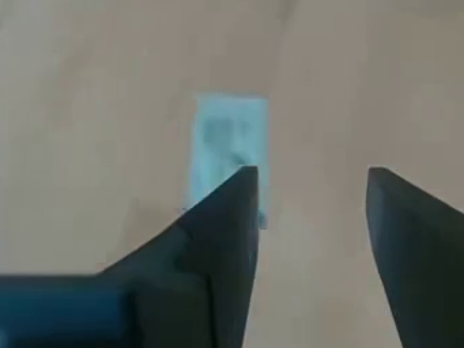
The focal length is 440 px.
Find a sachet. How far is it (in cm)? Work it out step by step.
Position in the image: (229, 143)
Edge pixels: (191, 156), (267, 163)
Apparent span = sqrt((267 - 191)**2 + (163 - 156)**2) = 76 px
Physical span ~ 3.7 cm
Distance from the camera = focal length * physical span / apparent span = 440 * 3.7 / 76 = 21.4 cm
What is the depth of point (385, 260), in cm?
9.3
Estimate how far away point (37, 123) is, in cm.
21.1
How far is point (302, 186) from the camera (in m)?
0.213
